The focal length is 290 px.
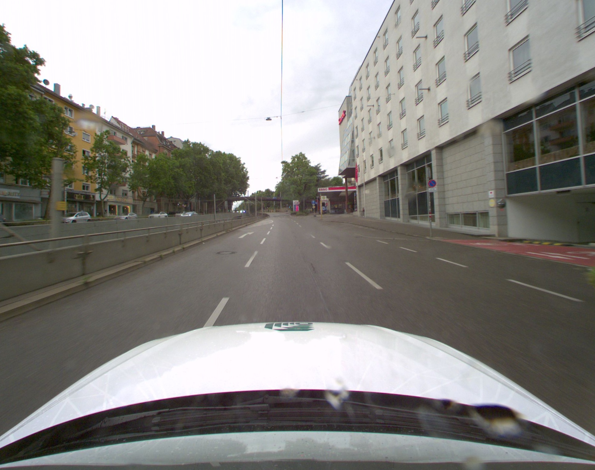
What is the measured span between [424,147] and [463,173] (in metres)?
4.72

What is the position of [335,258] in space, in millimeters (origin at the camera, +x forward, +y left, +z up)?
(9626, -1194, -735)

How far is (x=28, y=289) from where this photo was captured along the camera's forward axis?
518 centimetres

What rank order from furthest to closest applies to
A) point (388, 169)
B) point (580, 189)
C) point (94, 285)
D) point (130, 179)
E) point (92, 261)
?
point (130, 179) > point (388, 169) > point (580, 189) > point (92, 261) > point (94, 285)

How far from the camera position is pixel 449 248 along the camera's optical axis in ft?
38.0

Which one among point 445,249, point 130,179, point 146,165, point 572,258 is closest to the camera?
point 572,258

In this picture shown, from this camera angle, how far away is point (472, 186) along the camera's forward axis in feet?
60.4

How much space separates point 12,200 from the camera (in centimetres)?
3385

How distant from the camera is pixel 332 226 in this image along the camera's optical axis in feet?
96.0

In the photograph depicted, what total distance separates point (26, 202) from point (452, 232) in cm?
4715

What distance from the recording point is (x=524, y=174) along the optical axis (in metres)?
14.6

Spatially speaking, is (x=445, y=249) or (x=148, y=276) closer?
(x=148, y=276)

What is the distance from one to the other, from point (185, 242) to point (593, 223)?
21.0 m

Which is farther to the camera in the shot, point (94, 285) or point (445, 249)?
point (445, 249)

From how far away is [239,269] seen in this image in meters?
7.96

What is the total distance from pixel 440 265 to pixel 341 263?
8.96ft

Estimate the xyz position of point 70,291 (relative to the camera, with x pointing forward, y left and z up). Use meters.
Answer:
(5.54, 4.34, -1.06)

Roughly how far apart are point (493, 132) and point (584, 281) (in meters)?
12.1

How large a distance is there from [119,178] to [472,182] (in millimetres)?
49593

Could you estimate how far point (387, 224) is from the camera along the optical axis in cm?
2597

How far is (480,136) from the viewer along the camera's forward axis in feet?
56.7

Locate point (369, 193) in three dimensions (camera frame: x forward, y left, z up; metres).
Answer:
(39.34, -9.53, 5.54)

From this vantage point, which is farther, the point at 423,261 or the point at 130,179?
the point at 130,179
